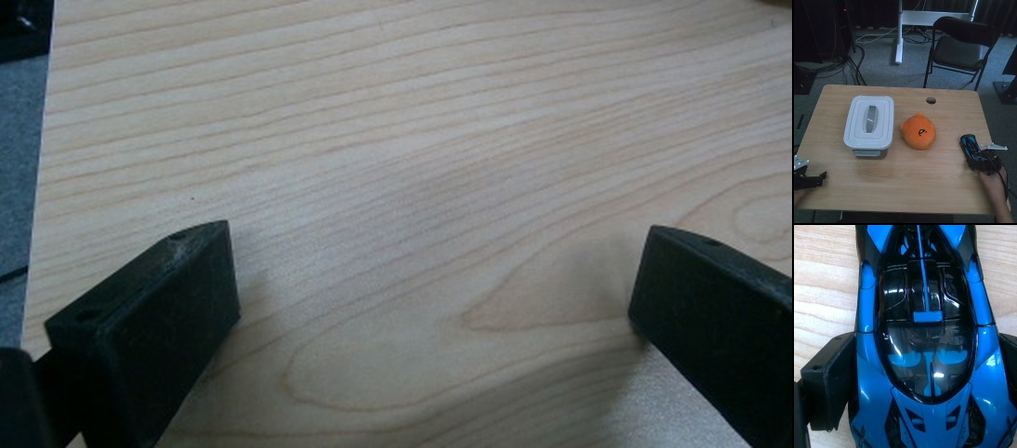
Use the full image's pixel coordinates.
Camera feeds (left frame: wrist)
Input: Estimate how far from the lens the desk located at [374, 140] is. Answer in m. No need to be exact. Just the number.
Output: 0.12
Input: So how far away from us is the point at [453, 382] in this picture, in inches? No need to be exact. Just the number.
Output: 4
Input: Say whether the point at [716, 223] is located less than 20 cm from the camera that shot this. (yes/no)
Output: yes
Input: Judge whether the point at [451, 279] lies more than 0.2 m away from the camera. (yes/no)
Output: no
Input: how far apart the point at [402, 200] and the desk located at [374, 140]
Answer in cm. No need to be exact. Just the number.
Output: 2
